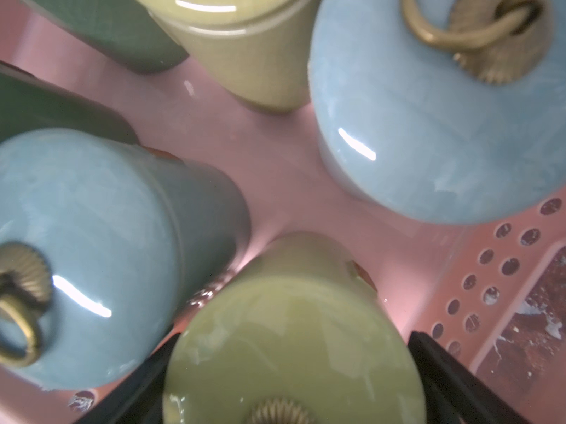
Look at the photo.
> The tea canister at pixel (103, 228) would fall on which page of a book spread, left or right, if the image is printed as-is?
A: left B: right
A
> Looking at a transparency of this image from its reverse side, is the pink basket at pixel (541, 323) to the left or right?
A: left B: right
A
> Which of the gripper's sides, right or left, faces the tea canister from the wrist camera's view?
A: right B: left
B
